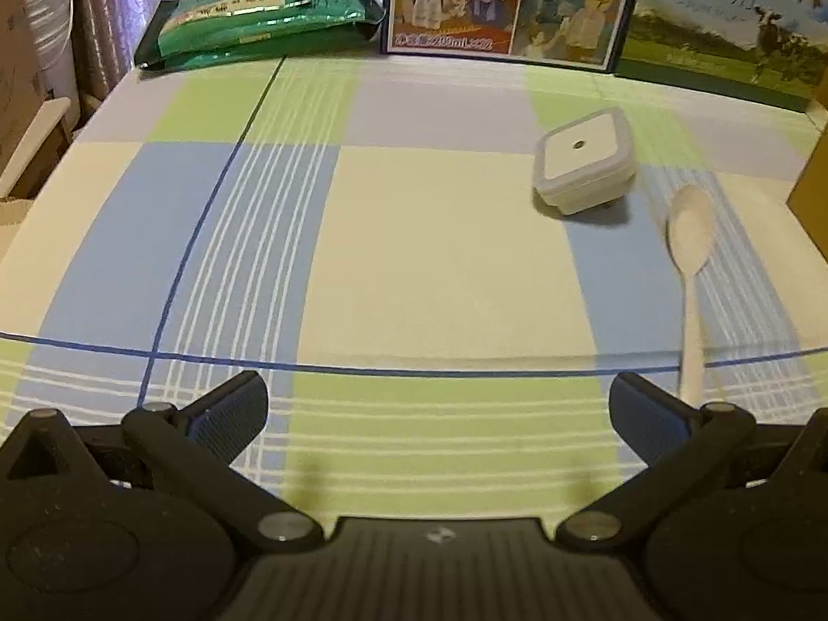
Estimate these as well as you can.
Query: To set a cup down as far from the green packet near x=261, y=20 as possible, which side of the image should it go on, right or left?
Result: Right.
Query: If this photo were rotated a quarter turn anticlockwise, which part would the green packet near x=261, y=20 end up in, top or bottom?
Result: Bottom.
